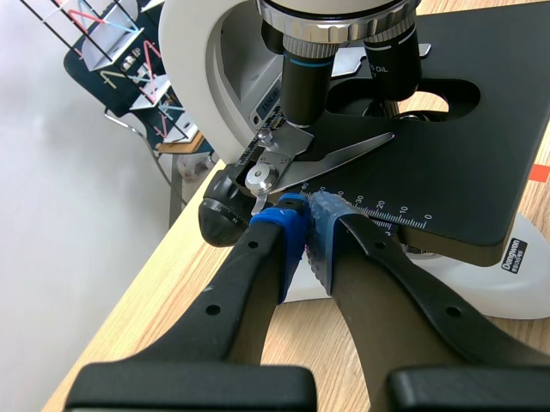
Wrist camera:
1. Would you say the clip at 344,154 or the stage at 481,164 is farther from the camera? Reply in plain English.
Between the clip at 344,154 and the stage at 481,164, the one lying at greater depth is the clip.
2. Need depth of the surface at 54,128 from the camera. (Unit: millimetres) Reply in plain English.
Along the camera's viewing axis, the surface at 54,128 is 1138 millimetres out.
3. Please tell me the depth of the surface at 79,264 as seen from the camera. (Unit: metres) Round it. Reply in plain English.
The camera is separated from the surface at 79,264 by 1.20 metres.
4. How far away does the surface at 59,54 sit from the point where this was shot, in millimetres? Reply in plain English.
The distance from the camera to the surface at 59,54 is 1143 millimetres.
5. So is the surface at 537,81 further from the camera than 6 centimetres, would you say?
yes
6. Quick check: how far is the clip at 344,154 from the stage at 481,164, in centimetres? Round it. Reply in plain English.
As the crow flies, the clip at 344,154 to the stage at 481,164 is 6 centimetres.
